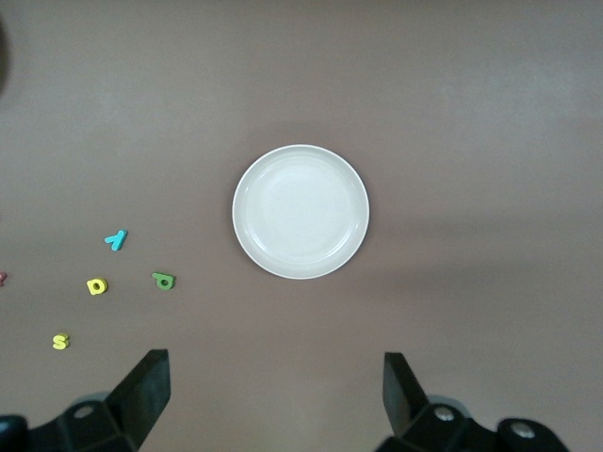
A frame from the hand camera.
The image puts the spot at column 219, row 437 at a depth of 63 cm.
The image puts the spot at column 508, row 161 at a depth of 54 cm.
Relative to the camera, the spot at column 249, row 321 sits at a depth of 59 cm.
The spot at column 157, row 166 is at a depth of 54 cm.
